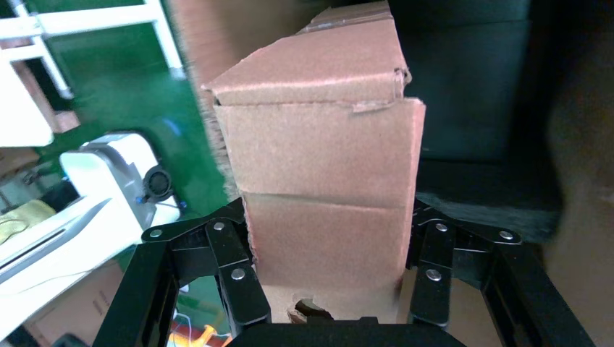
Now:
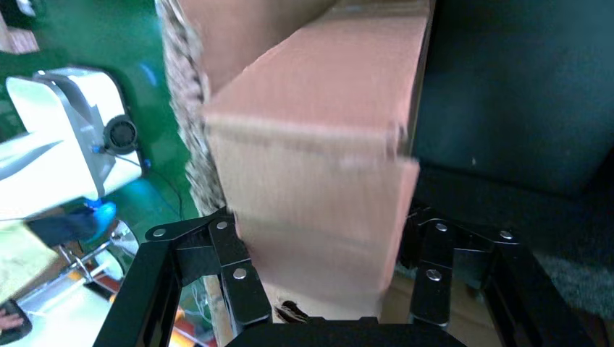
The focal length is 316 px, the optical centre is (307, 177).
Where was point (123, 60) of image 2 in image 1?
[149, 119]
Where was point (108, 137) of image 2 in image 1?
[148, 188]
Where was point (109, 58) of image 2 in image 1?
[137, 120]
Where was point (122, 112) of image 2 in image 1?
[155, 164]
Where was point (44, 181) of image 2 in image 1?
[102, 236]
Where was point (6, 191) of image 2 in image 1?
[74, 249]
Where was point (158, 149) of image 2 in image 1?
[190, 190]
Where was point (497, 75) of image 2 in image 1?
[421, 87]
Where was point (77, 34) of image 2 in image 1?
[108, 105]
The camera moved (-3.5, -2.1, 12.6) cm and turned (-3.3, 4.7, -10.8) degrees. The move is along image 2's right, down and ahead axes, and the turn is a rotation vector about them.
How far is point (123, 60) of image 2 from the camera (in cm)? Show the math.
In image 1: (149, 119)
Lens distortion: small
With the camera's turn undone = (149, 119) rotated by (3.3, -4.7, 10.8) degrees = (129, 64)
Shift in x = 129 - 123 = 6 px, too small to triangulate
Estimated depth ≈ 156.9 cm
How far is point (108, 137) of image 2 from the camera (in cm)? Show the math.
In image 1: (148, 188)
Lens distortion: small
With the camera's turn undone = (148, 188) rotated by (3.3, -4.7, 10.8) degrees = (116, 136)
Shift in x = 116 - 108 = 8 px, too small to triangulate
Estimated depth ≈ 159.9 cm
